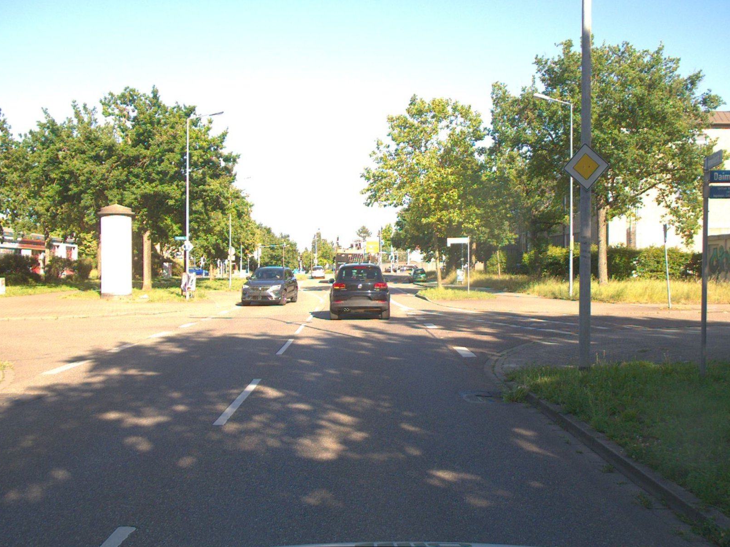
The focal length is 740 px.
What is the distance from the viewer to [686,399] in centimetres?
781

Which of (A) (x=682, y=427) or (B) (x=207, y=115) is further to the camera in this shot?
(B) (x=207, y=115)

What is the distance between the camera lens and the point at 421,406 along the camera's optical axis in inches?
332

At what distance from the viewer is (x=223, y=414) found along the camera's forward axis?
25.9 ft

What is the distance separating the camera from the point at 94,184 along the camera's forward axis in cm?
3660

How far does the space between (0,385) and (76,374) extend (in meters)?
1.11

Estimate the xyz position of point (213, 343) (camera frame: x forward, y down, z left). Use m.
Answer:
(15.94, 1.44, 3.27)

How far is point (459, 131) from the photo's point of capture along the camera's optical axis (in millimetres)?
39458

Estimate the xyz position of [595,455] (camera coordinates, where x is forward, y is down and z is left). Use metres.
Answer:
(6.32, 1.49, -1.98)

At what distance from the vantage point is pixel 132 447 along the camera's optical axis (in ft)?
21.2

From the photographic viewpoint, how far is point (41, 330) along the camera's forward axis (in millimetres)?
20958

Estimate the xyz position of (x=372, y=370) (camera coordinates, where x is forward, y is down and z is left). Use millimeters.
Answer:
(11393, 1431, -113)

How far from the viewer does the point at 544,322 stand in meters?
20.7

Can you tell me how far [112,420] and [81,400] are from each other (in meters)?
1.65

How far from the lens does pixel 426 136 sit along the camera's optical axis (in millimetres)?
40359

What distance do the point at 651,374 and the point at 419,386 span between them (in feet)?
9.67

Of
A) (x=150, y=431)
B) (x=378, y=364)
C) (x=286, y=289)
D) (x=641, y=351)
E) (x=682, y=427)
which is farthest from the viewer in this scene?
(x=286, y=289)

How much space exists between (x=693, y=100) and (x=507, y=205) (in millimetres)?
11437

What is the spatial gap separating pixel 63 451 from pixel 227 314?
67.2 ft

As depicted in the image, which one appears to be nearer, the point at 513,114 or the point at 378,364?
the point at 378,364

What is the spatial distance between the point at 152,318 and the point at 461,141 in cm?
2038

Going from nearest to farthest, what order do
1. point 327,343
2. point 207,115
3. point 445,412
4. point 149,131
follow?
point 445,412 < point 327,343 < point 207,115 < point 149,131

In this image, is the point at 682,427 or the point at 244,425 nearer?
the point at 682,427
